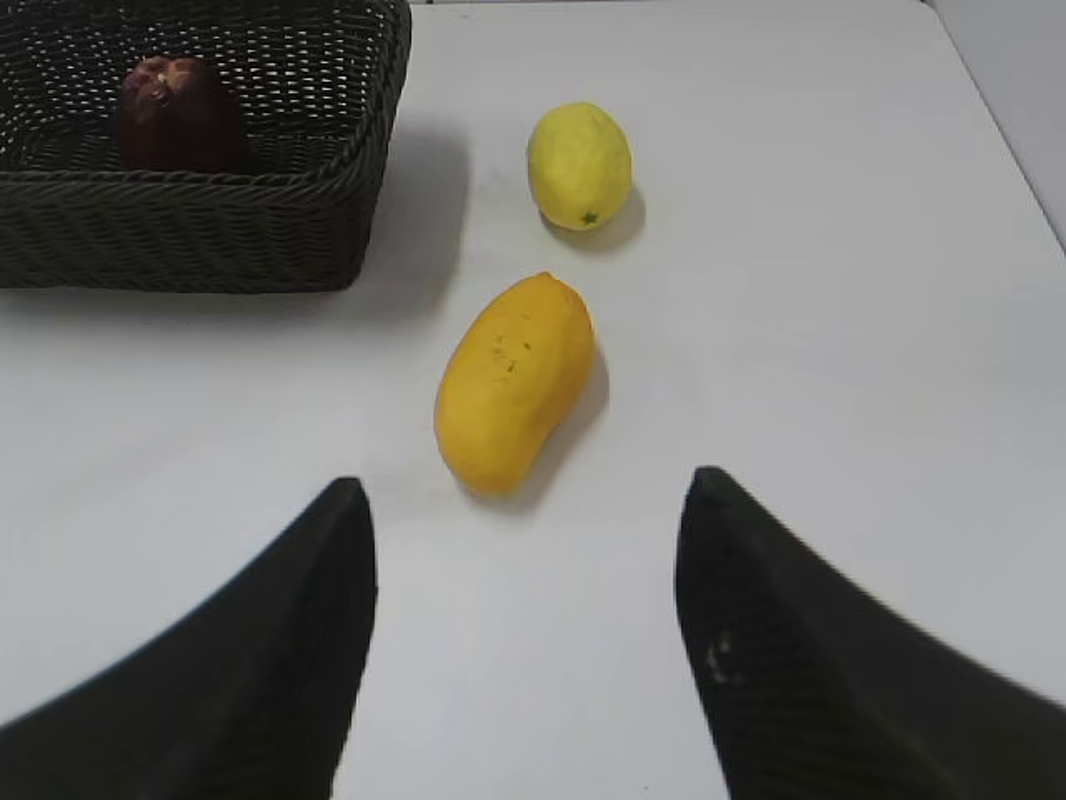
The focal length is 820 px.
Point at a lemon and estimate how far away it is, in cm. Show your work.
Pixel: (582, 164)
Opposite edges: (580, 102), (580, 232)
Apparent size = 232 - 102 = 130 px
True size ≈ 7.3 cm
Depth = focal length · true size / apparent size = 820 · 7.3 / 130 = 46.0 cm
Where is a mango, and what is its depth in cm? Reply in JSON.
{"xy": [513, 380], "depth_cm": 36.3}
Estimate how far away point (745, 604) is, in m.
0.094
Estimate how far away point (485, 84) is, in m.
0.579
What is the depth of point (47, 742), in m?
0.061
